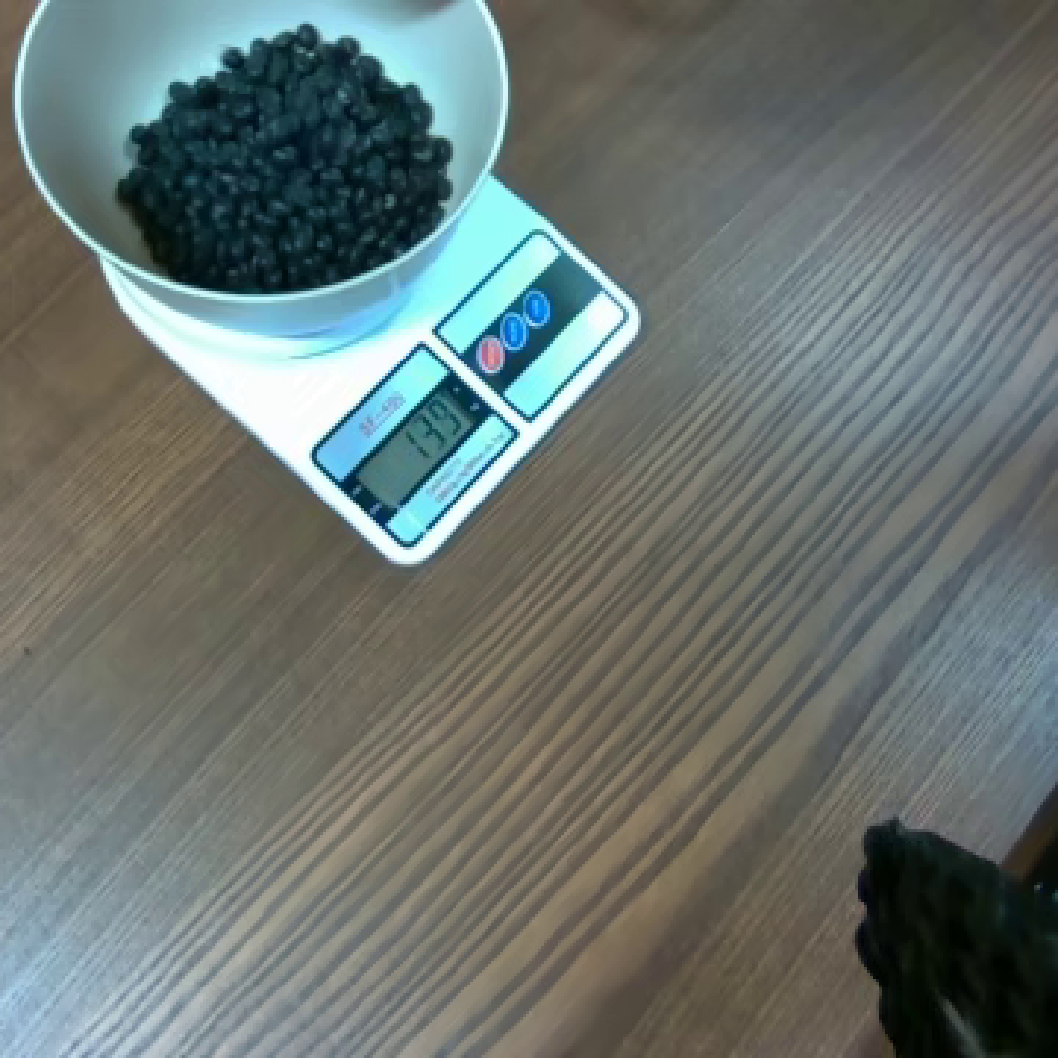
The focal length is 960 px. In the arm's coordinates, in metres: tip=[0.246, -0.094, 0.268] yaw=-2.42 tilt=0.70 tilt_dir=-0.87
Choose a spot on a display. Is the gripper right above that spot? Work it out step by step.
Display: pixel (415, 436)
Where the gripper would land: (421, 790)
Offset right in the image ≈ -0.005 m
Offset up in the image ≈ 0.137 m
Image right, in the arm's axes = (cos(yaw), sin(yaw)) = (cos(-2.42), sin(-2.42)) = (-0.751, -0.661)
Image up, in the arm's axes = (-sin(yaw), cos(yaw)) = (0.661, -0.751)
Move = offset right · image right + offset up · image up = -0.005 · (-0.751, -0.661) + 0.137 · (0.661, -0.751) = (0.094, -0.100) m
Target = tip + move = (0.246, -0.094) + (0.094, -0.100) = (0.340, -0.194) m
Length of the move = √(0.094² + (-0.100)²) = 0.137 m
Lined up (within 0.02 m)? 0.137 ≥ 0.02, so no
